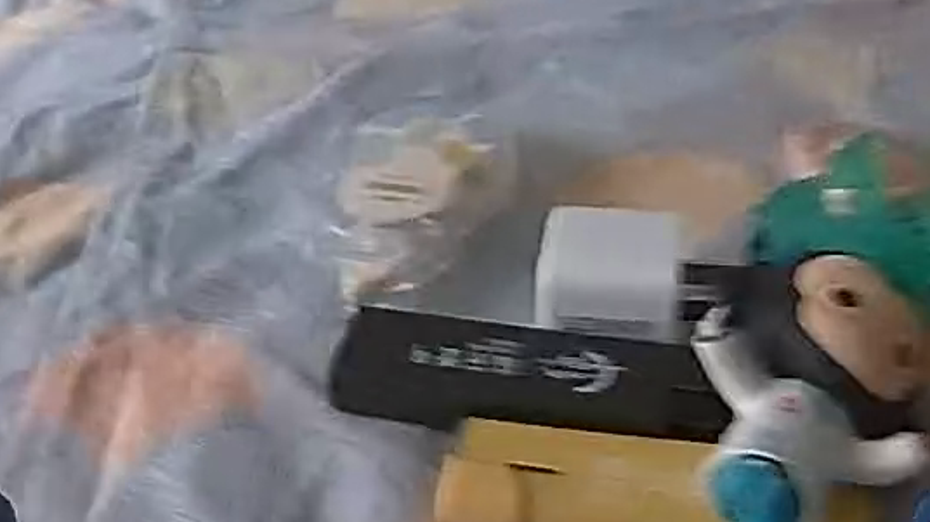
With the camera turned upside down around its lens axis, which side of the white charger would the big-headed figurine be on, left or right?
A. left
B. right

A

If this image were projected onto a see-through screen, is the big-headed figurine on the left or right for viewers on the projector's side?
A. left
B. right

B

